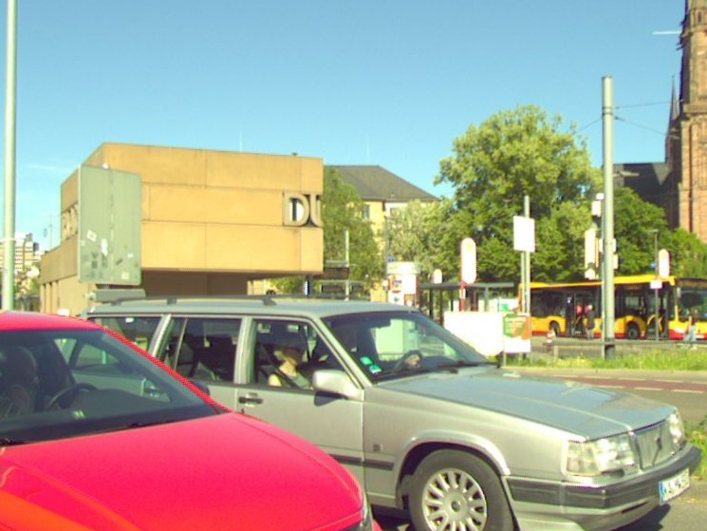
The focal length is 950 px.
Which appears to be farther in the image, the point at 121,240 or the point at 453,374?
the point at 121,240

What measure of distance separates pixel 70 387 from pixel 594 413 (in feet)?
9.19

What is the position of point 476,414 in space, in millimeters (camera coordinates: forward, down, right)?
(5214, 792, 670)

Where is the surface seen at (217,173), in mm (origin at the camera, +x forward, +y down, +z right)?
(37661, -3583, -5465)

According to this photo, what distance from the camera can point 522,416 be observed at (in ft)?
16.8

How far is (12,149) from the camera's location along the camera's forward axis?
48.0ft

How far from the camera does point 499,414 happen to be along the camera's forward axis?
5161 mm

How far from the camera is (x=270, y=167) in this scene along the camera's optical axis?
38553mm

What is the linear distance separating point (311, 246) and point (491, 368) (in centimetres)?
3290

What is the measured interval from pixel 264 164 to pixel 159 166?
4.32 metres

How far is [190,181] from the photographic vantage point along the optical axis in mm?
37137

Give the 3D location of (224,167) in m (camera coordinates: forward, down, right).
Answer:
(37.76, -3.82, -5.22)

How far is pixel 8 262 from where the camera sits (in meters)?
14.5

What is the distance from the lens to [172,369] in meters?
4.41

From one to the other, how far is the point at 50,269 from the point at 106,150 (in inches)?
658

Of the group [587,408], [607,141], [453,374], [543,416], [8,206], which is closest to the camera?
[543,416]

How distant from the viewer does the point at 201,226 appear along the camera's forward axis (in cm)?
3723

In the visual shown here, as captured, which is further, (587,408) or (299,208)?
(299,208)

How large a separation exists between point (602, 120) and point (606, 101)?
552 millimetres

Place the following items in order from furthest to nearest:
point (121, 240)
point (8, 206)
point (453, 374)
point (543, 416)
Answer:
point (8, 206), point (121, 240), point (453, 374), point (543, 416)

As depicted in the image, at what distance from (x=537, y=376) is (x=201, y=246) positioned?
105 ft

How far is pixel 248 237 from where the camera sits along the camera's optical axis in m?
38.0

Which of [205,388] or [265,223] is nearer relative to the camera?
[205,388]
